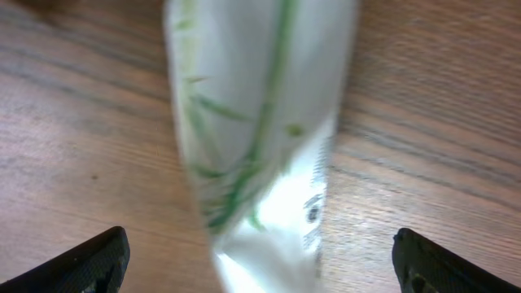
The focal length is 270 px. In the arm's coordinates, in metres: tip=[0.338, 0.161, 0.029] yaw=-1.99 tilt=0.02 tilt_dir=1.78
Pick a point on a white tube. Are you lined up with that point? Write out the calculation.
White tube: pixel (259, 51)
Where the gripper would land: (259, 194)
Offset right in the image: about 0.000 m
Offset up in the image: about 0.062 m
Image right, in the arm's axes = (cos(yaw), sin(yaw)) = (cos(-1.99), sin(-1.99)) = (-0.407, -0.913)
Image up, in the arm's axes = (-sin(yaw), cos(yaw)) = (0.913, -0.407)
Move = offset right * image right + offset up * image up = 0.000 * (-0.407, -0.913) + 0.062 * (0.913, -0.407) = (0.057, -0.025) m
New position = tip + move = (0.338, 0.161) + (0.057, -0.025) = (0.395, 0.136) m
Length of the move = sqrt(0.057^2 + (-0.025)^2) = 0.062 m
Lined up (within 0.02 m)? 0.062 >= 0.02, so no
